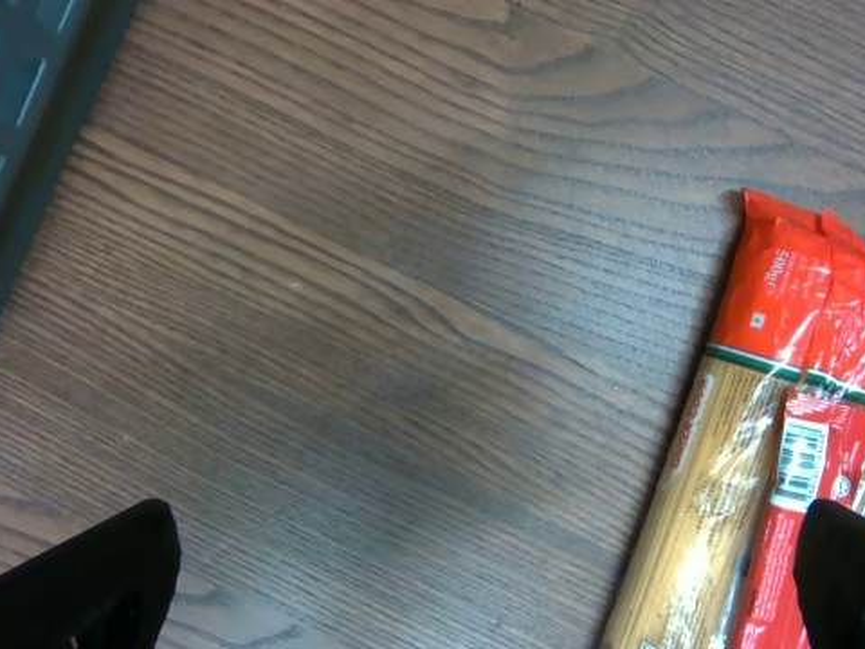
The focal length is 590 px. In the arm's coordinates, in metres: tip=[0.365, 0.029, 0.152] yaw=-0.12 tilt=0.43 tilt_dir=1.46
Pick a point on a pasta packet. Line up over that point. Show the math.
Pasta packet: pixel (829, 318)
Going straight down, the gripper lands at: (476, 396)
Error right in the image ~ 0.131 m
Error up in the image ~ 0.036 m
Image right, in the arm's axes = (cos(yaw), sin(yaw)) = (cos(-0.12), sin(-0.12)) = (0.993, -0.120)
Image up, in the arm's axes = (-sin(yaw), cos(yaw)) = (0.120, 0.993)
Move = error right * image right + error up * image up = 0.131 * (0.993, -0.120) + 0.036 * (0.120, 0.993) = (0.134, 0.020) m
Target = tip + move = (0.365, 0.029) + (0.134, 0.020) = (0.499, 0.049) m
Length of the move = sqrt(0.134**2 + 0.020**2) = 0.135 m
Lined up to begin with (within 0.02 m)? 0.135 >= 0.02, so no
